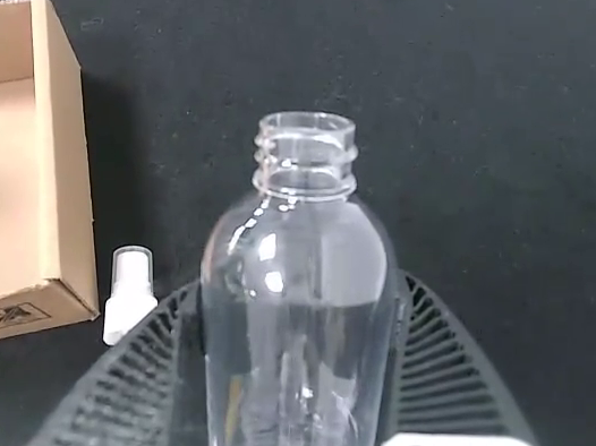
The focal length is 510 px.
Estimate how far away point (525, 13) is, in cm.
31.9
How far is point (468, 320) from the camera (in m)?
0.236
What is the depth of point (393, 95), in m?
0.292
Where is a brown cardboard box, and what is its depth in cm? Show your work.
Position in the image: (13, 203)
Edge pixels: (15, 0), (15, 334)
Size in pixels = 334 - 0 = 334 px
True size ≈ 15.9 cm
Depth = focal length * true size / size in pixels = 510 * 15.9 / 334 = 24.3 cm
